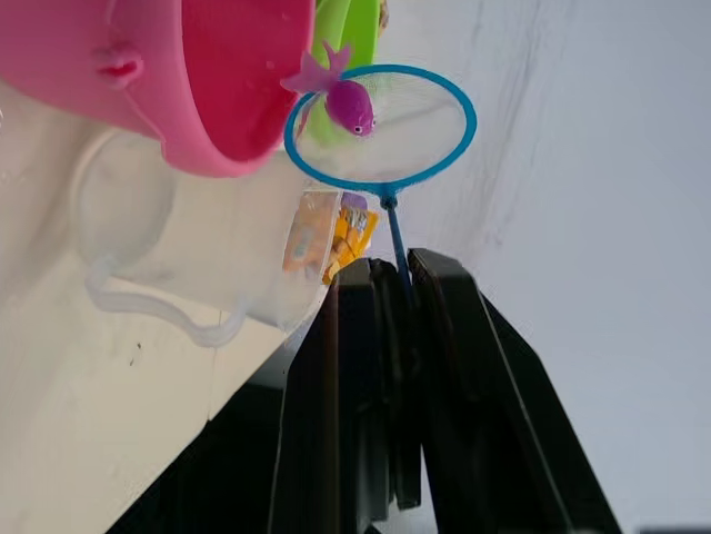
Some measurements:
1. The spot at (493,30) vs the spot at (22,154), which is nearer the lens?
The spot at (22,154).
2. Identify whichever of the spot at (104,43) and the pink fish seen at (346,102) lies farther from the camera.
The pink fish seen at (346,102).
3. Quick one: depth of the spot at (59,207), in mm?
About 179 mm.
4. How far away from the viewer does the spot at (389,199) sit, in mm?
About 164 mm.
5. Camera-to-spot at (244,49) range, in mm?
About 178 mm.
